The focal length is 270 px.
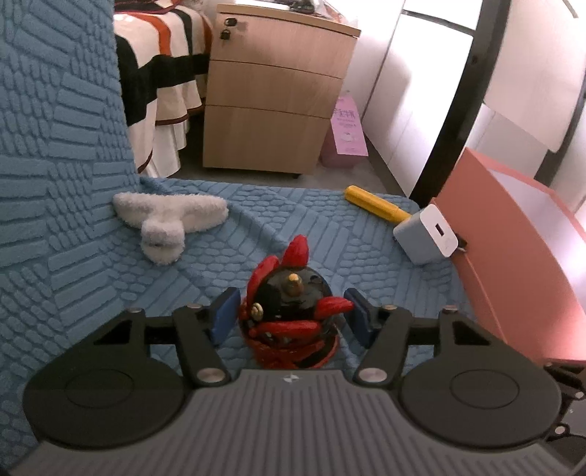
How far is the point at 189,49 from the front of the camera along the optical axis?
57.8 centimetres

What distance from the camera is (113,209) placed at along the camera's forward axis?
215mm

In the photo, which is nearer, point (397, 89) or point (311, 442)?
point (311, 442)

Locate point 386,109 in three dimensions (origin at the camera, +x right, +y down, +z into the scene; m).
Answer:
(0.412, -0.526, 1.083)

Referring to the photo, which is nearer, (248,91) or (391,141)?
(248,91)

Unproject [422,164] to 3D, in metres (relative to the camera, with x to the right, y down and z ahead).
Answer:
(0.457, -0.228, 0.876)

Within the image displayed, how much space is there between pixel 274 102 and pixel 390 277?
2.225 ft

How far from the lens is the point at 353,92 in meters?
1.175

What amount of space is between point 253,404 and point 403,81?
120.0cm

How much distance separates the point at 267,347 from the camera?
0.422 ft

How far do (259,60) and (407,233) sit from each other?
2.120 ft

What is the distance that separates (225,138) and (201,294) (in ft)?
2.372

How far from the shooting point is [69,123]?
0.444 ft

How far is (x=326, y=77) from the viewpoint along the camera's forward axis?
2.362 feet

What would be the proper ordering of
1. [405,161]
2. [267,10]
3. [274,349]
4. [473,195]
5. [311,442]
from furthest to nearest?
1. [405,161]
2. [267,10]
3. [473,195]
4. [274,349]
5. [311,442]

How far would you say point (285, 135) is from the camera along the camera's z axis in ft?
2.821

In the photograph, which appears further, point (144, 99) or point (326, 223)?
point (144, 99)

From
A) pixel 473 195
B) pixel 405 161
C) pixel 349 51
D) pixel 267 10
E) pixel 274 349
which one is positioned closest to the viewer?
pixel 274 349

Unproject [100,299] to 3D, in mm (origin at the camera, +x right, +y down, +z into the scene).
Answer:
(-148, 54, 166)

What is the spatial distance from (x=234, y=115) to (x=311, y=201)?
59.1cm

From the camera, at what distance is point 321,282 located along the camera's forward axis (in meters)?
0.137

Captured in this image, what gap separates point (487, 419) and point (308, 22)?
80.6cm

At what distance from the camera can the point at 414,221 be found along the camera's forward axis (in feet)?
0.807
